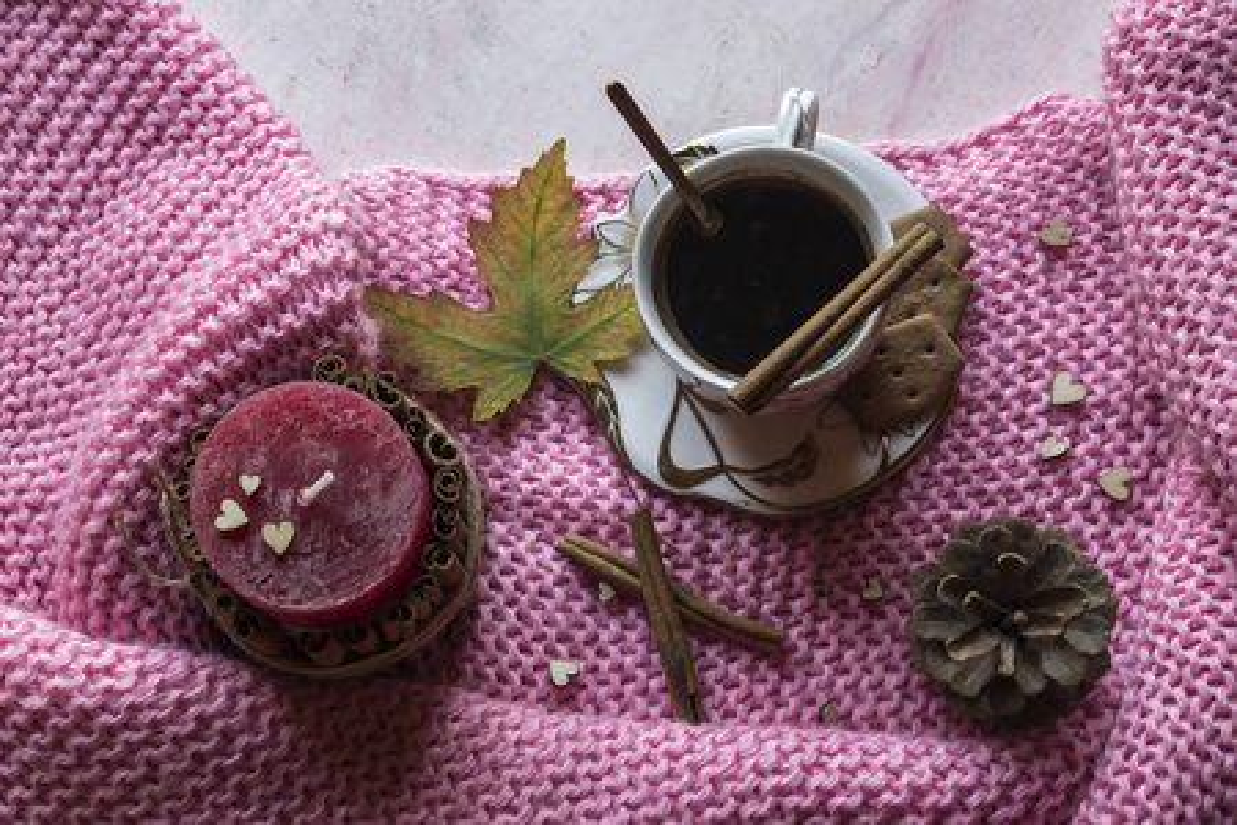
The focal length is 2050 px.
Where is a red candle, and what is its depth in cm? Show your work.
Position in the image: (311, 504)
Opposite edges: (237, 405), (388, 603)
Size in pixels = sqrt((388 - 237)**2 + (603 - 405)**2) = 249 px
Actual size ~ 8.6 cm
Distance = focal length * actual size / size in pixels = 2050 * 8.6 / 249 = 70.8 cm
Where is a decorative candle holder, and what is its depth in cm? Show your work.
Position in the image: (399, 614)
Opposite edges: (224, 631), (476, 482)
Size in pixels = sqrt((476 - 224)**2 + (631 - 482)**2) = 293 px
Actual size ~ 10.5 cm
Distance = focal length * actual size / size in pixels = 2050 * 10.5 / 293 = 73.5 cm
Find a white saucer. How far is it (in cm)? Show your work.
Position in the image: (724, 435)
Opposite edges: (691, 144), (768, 512)
Size in pixels = sqrt((768 - 691)**2 + (512 - 144)**2) = 376 px
Actual size ~ 14.3 cm
Distance = focal length * actual size / size in pixels = 2050 * 14.3 / 376 = 78.0 cm
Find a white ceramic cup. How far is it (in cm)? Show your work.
Position in the image: (749, 166)
Opposite edges: (710, 400), (815, 97)
Size in pixels = sqrt((815 - 710)**2 + (400 - 97)**2) = 321 px
Actual size ~ 11.4 cm
Distance = focal length * actual size / size in pixels = 2050 * 11.4 / 321 = 72.8 cm
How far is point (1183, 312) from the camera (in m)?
0.761
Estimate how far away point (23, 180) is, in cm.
79.2
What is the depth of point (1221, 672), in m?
0.736
